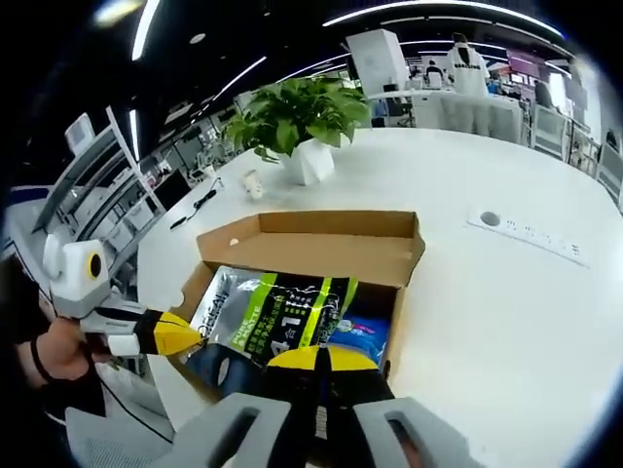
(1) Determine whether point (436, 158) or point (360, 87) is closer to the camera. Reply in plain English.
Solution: That's point (436, 158).
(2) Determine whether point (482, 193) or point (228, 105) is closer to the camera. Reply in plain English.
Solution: That's point (482, 193).
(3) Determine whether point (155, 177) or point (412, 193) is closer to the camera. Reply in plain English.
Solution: That's point (412, 193).
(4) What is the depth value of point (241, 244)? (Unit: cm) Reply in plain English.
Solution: Point (241, 244) sits about 34.4cm away.
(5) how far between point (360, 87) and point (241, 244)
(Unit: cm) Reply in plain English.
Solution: I'd say 566.9cm.
